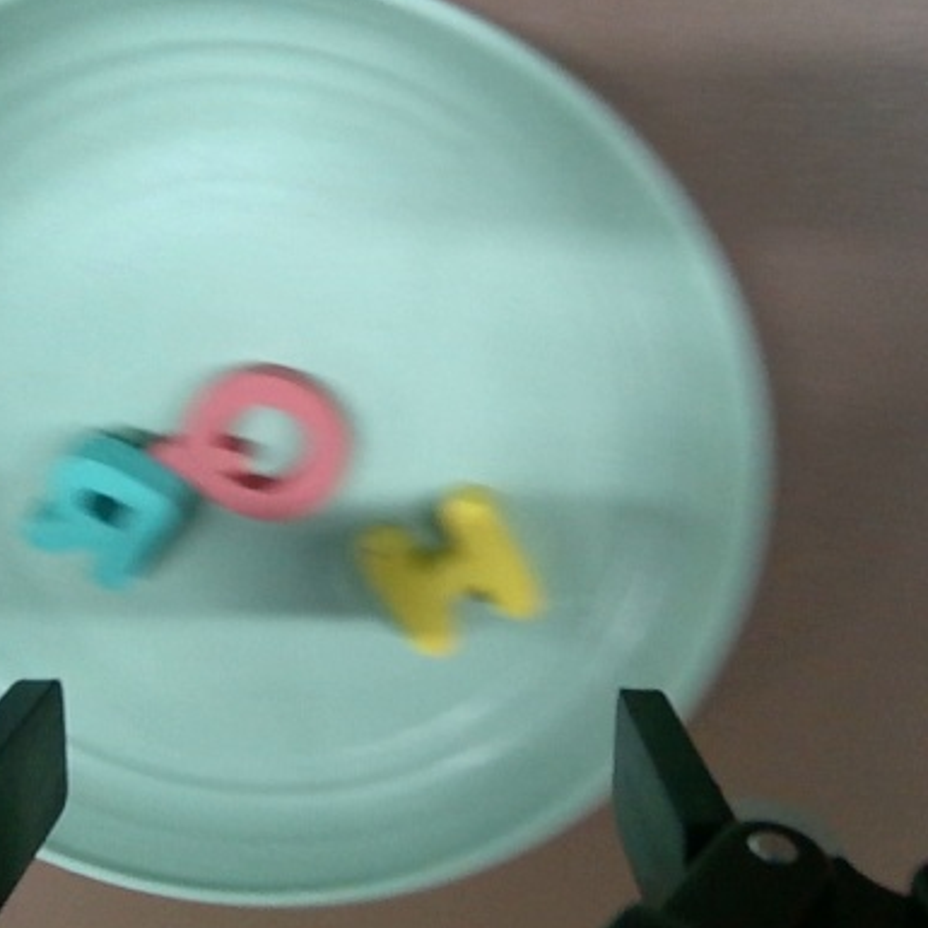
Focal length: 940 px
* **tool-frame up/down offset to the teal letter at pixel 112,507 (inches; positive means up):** 1.3
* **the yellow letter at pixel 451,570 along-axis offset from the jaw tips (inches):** 1.4
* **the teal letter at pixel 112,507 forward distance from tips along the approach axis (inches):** 1.3
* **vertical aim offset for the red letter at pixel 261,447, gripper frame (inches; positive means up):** 1.8
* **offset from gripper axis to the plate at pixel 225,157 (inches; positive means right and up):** (-0.9, 4.1)
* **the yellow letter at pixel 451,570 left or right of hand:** right
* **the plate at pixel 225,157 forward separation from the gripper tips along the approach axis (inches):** 0.9
